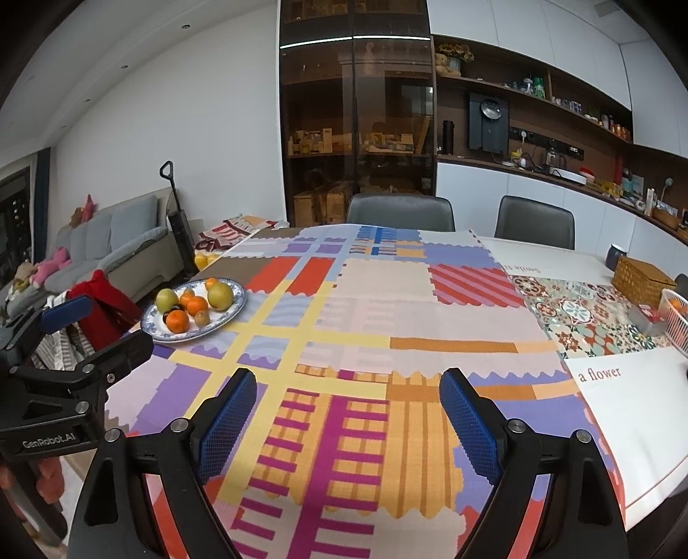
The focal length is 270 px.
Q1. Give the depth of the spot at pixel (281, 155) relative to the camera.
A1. 1.3 m

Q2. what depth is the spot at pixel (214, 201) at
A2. 1.8 m

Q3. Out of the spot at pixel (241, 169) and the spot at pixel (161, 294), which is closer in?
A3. the spot at pixel (161, 294)

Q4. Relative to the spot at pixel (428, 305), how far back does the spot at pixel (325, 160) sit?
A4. 1.0 m

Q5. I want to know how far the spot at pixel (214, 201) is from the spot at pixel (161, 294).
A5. 1.7 m

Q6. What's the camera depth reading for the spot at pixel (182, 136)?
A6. 1.6 m

